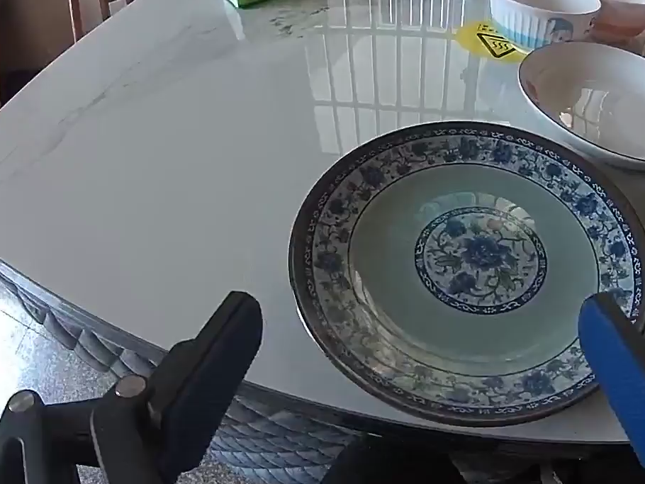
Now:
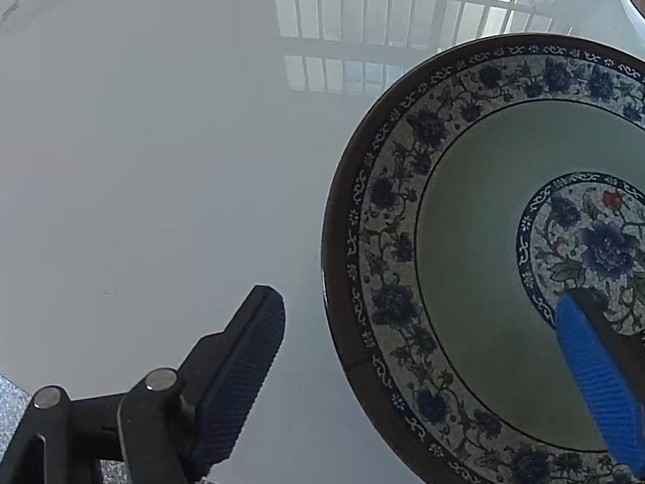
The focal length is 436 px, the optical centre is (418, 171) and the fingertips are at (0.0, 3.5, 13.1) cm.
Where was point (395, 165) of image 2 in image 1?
[347, 194]
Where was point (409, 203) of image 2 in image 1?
[353, 215]
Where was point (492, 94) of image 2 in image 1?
[419, 159]
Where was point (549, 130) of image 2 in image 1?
[458, 182]
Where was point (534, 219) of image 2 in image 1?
[432, 230]
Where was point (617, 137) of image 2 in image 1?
[510, 186]
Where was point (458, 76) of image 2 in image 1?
[396, 148]
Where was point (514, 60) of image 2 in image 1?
[437, 139]
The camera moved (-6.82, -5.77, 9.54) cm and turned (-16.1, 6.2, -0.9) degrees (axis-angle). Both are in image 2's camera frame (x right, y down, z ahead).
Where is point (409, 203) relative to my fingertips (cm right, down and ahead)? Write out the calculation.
Same point in image 1: (353, 215)
Lens distortion: small
Corrected for the turn = (353, 215) rotated by (16.1, -6.2, 0.9) degrees = (303, 89)
Shift in y = 89 − 203 = -114 px
Pixels from centre = 89 − 171 = -82 px
Depth = (focal length × move down − pixels from centre × move ahead) ÷ shift = (436 × (-5.77) − (-82) × 9.54) ÷ (-114) = (-2515.72 − (-782.28)) ÷ (-114) = -1733.44 ÷ (-114) = 15.2 cm
Right of the camera = (x − centre x) × depth ÷ focal length = (409 − 418) × 15.2 ÷ 436 = -0.3 cm
Down from the camera = (y − centre y) × depth ÷ focal length = (203 − 171) × 15.2 ÷ 436 = 1.1 cm
From the fingertips = (right, down, depth) − fingertips = (-0.3, 1.1, 15.2) − (0.0, 3.5, 13.1) = (-0.3, -2.4, 2.1) cm
Between the fingers? no
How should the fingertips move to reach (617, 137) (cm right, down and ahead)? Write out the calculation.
Same point in image 1: (510, 186)
Lens distortion: too large to triangulate
Estimated depth ≈ 18.0 cm
Right of the camera ≈ 8.9 cm
Down from the camera ≈ -1.6 cm
From the fingertips = (right, down, depth) − fingertips = (8.9, -1.6, 18.0) − (0.0, 3.5, 13.1) = (8.9, -5.1, 4.9) cm
Between the fingers? no
